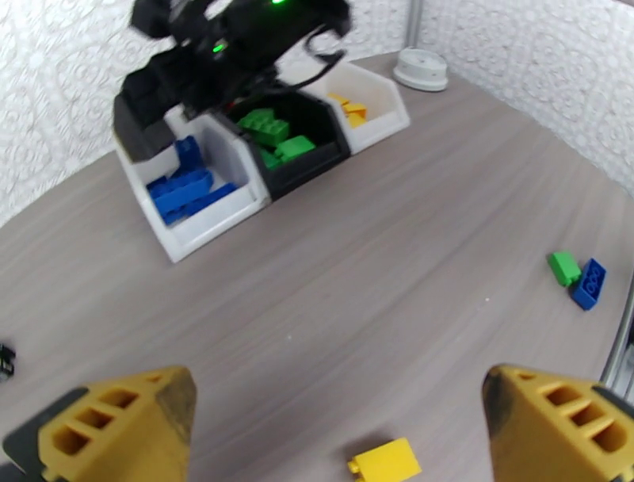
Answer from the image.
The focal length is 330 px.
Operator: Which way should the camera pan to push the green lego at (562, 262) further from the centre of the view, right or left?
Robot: left
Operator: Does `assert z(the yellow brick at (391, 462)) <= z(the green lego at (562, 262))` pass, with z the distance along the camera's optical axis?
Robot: yes
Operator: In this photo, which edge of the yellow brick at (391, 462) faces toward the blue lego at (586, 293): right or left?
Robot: right
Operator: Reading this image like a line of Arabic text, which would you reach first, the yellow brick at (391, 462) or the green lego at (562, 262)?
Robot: the green lego
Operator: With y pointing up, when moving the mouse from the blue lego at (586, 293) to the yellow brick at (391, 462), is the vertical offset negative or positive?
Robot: negative
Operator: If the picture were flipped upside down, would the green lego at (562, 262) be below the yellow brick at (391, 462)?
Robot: yes
